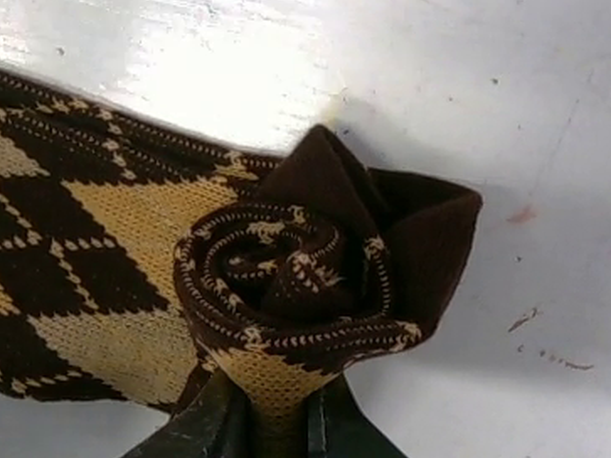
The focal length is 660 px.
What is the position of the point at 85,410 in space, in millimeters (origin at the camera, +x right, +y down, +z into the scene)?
(-65, 53, 191)

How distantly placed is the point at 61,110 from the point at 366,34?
0.068 meters

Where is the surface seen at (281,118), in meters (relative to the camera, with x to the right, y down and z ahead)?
(-0.005, -0.024, 0.145)

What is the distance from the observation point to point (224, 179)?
147 mm

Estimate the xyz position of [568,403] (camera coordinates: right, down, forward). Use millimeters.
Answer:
(67, 44, 165)

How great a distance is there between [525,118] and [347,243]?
4.6cm

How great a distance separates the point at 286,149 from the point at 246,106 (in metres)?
0.013

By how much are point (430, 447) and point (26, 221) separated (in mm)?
120

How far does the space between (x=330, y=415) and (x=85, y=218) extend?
3.25 inches

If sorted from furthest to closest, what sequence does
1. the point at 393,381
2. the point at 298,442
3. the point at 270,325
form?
1. the point at 393,381
2. the point at 270,325
3. the point at 298,442

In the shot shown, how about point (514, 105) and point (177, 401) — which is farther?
point (177, 401)

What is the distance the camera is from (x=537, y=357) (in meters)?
0.161

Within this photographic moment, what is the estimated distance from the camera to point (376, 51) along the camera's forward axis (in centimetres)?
13.7

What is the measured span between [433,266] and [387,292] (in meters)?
0.012

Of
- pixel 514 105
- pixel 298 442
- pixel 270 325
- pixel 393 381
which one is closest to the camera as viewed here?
pixel 298 442

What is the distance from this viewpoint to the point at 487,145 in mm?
141

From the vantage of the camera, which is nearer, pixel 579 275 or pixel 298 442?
pixel 298 442

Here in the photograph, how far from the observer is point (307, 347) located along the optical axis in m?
0.110

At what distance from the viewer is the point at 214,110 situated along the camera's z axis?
14.7 centimetres

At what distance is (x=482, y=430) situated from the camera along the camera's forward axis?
173 mm

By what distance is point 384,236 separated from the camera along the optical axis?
13.1 centimetres

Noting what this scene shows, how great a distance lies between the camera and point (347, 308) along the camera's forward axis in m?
0.121

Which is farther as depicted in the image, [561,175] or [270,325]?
[561,175]
